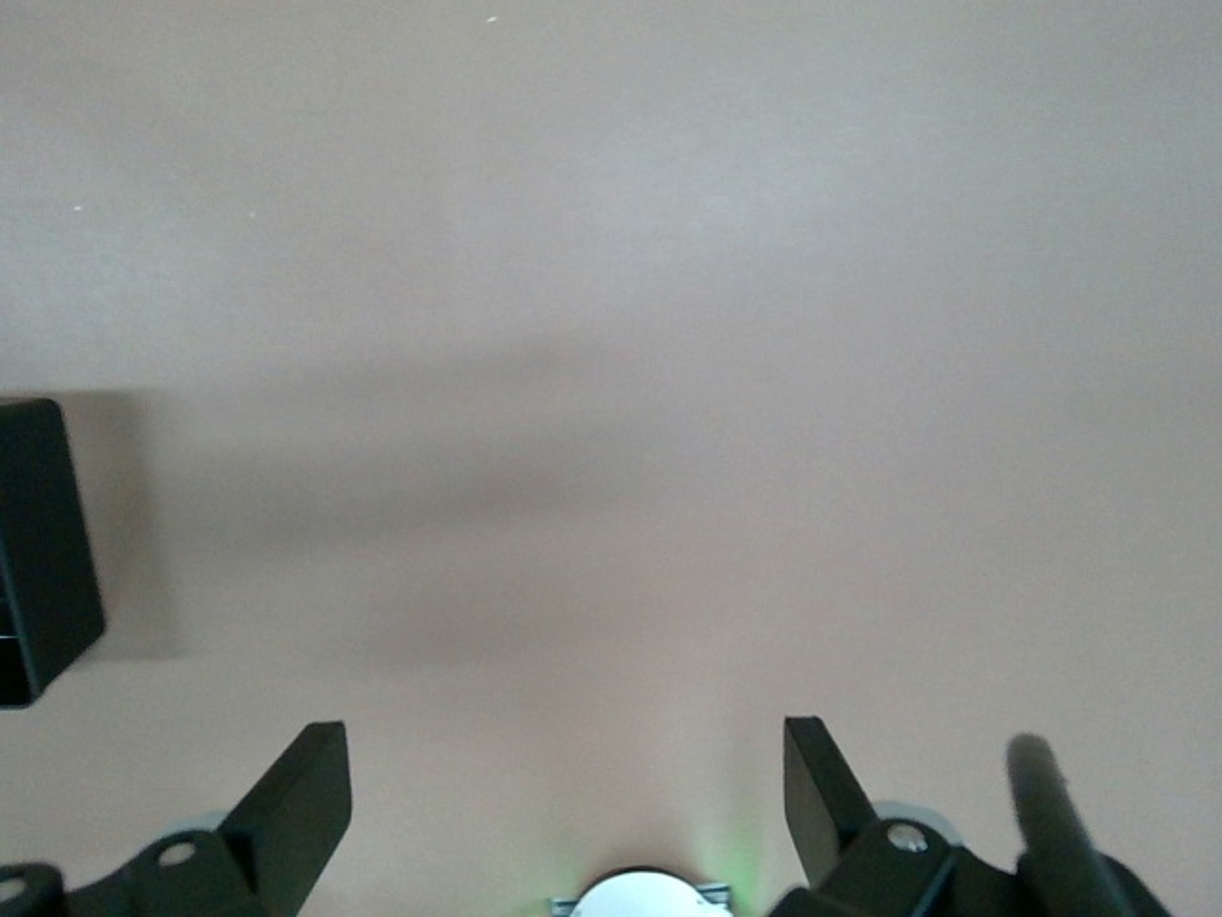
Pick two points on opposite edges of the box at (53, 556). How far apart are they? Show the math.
Actual size ≈ 23.1 cm
Opposite edges: (53, 400), (53, 681)
Size in pixels = 681 - 400 = 281 px
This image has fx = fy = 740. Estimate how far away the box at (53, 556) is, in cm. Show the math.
Distance = focal length · actual size / size in pixels = 740 · 23.1 / 281 = 60.8 cm
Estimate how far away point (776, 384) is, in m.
0.624
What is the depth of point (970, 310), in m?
0.609
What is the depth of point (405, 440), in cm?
63.4
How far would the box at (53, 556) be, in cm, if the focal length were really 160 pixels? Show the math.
Distance = focal length · actual size / size in pixels = 160 · 23.1 / 281 = 13.2 cm
